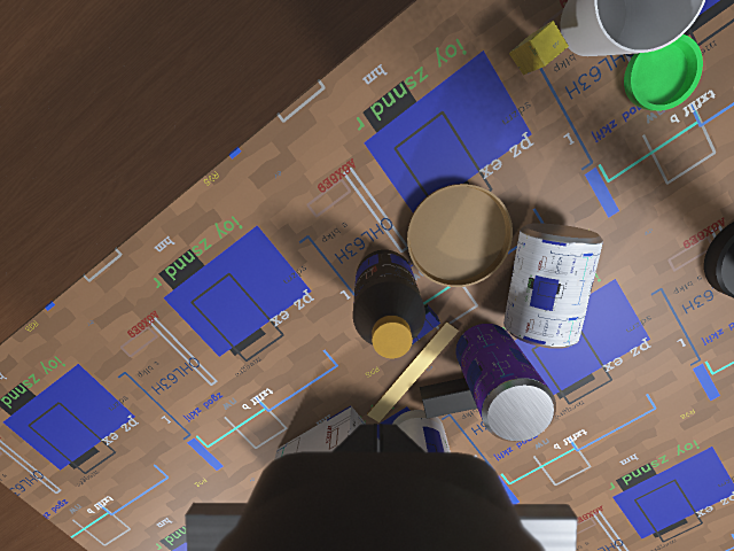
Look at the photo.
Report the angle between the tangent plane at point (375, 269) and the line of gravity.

0 deg

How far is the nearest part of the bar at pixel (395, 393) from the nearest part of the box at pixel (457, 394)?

1 cm

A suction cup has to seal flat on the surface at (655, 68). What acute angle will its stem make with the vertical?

0 deg

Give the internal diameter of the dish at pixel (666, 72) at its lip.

5 cm

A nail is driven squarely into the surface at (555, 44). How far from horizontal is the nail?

90 deg

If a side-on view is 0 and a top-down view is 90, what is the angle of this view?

72 deg

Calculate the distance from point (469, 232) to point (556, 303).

11 cm

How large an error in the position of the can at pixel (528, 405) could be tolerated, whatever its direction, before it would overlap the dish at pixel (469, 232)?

5 cm

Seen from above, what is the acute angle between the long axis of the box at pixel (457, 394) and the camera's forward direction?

76 deg

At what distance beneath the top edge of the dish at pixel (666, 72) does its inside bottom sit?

1 cm

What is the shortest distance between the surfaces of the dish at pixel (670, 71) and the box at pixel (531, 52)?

8 cm

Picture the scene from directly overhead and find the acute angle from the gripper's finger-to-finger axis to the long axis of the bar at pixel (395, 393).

53 deg

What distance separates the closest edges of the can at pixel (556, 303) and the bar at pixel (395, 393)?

5 cm

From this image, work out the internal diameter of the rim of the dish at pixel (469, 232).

10 cm

